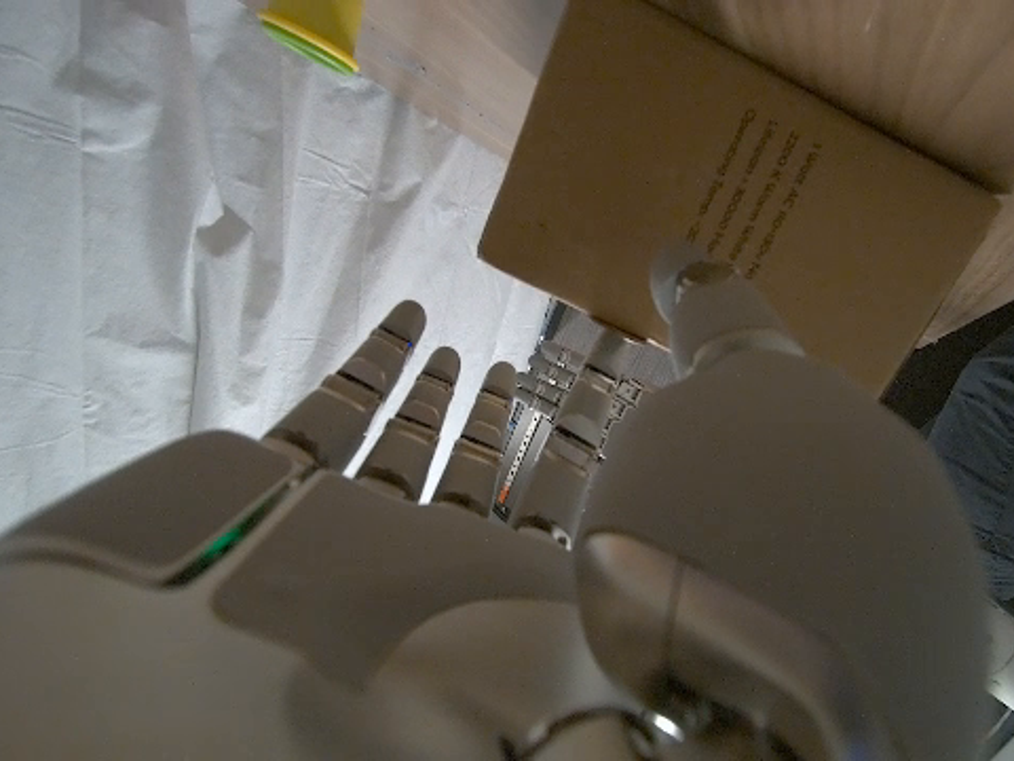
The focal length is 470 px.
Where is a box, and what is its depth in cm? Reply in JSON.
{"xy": [677, 149], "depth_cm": 15.2}
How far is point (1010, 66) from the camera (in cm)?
10.1
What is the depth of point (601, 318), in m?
0.167
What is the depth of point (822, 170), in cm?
15.0
